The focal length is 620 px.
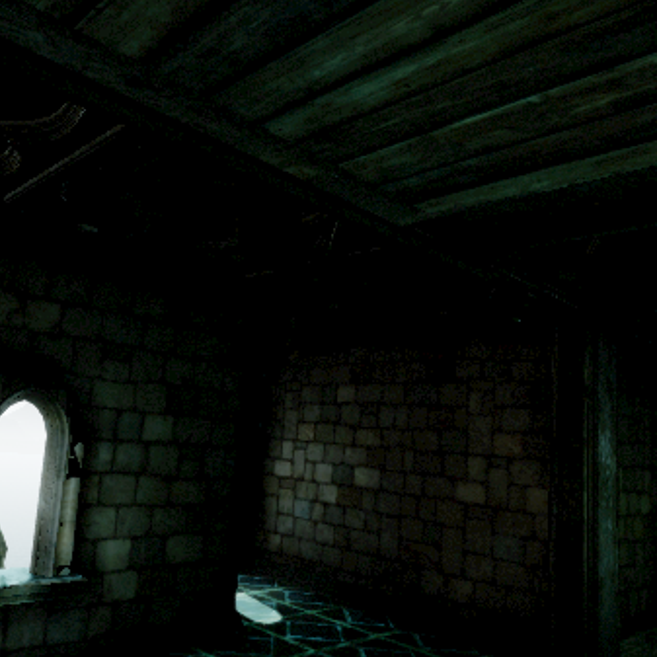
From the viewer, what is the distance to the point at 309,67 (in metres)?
3.16

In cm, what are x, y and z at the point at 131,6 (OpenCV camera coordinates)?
(-89, -142, 273)

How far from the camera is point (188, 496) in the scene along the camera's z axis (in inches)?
293

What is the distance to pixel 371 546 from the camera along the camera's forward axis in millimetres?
10298

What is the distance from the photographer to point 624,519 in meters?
9.41

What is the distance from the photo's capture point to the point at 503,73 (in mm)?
3199

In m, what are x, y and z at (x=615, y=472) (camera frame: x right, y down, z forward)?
(3.70, 1.93, 8.71)

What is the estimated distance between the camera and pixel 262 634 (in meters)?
7.95

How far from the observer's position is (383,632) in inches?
341

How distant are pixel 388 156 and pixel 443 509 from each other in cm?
683

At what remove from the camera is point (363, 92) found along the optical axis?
11.1 feet

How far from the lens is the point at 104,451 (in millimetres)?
6641

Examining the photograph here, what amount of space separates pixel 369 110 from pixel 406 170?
2.68ft

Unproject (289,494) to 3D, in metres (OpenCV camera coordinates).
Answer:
(-0.81, 3.16, 11.69)

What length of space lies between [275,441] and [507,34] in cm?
1011

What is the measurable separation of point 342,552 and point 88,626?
517 centimetres
